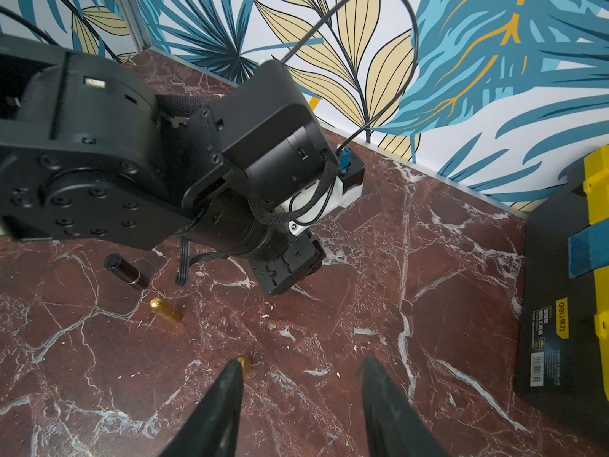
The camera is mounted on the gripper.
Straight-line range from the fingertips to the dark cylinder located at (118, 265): 31 centimetres.
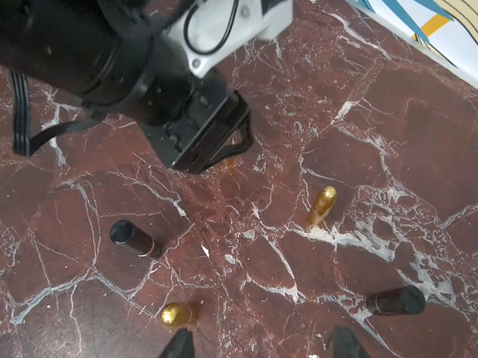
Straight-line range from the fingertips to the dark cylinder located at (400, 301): 18 centimetres.
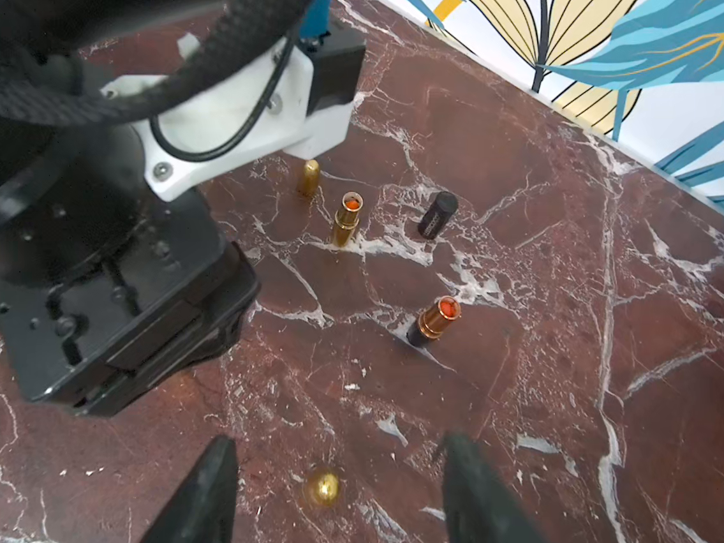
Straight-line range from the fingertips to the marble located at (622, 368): 38 centimetres.
